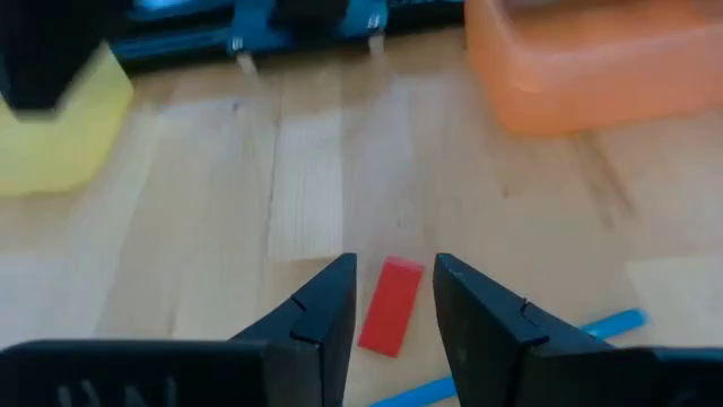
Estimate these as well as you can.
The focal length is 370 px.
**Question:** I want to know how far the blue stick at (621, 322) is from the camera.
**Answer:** approx. 16.7 centimeters

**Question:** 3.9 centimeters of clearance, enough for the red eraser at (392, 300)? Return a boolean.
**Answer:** true

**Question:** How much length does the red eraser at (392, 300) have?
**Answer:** approx. 4.8 centimeters

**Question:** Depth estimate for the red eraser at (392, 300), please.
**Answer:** approx. 18.7 centimeters

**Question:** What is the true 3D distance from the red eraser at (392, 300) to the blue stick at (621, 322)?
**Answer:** approx. 10.7 centimeters

